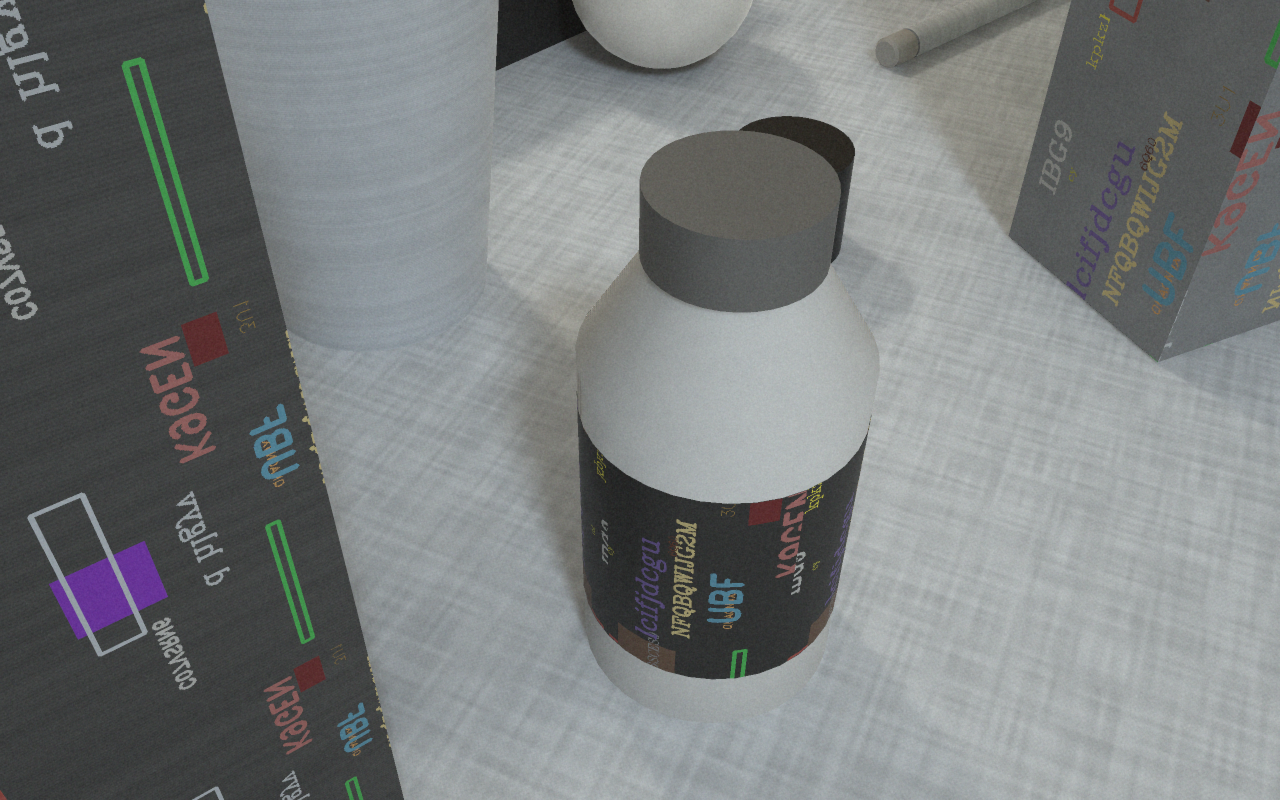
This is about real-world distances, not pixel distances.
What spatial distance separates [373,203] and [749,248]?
135mm

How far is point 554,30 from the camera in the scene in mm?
437

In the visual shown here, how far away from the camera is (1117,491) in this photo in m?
0.277

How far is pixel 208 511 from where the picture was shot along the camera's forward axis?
141mm

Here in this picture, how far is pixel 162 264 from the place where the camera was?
119mm

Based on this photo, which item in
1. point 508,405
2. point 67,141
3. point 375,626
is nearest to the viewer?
point 67,141

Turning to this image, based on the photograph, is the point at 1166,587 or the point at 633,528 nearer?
the point at 633,528

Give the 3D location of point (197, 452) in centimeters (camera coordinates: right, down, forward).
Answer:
(-5.0, 0.6, 13.5)

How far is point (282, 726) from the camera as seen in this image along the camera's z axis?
0.566ft

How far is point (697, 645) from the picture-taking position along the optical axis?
0.701 feet

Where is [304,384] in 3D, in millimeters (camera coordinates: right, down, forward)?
(-85, -4, 301)

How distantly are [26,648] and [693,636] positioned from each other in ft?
0.365

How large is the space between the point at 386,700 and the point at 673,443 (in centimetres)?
9.2

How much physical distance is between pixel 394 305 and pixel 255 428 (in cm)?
16.6

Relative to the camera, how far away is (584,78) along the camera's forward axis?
0.422 m

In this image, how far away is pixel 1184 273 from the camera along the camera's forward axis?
29.3 centimetres

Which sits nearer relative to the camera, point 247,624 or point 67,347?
point 67,347

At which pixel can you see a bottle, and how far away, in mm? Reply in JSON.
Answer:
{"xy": [721, 431], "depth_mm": 180}
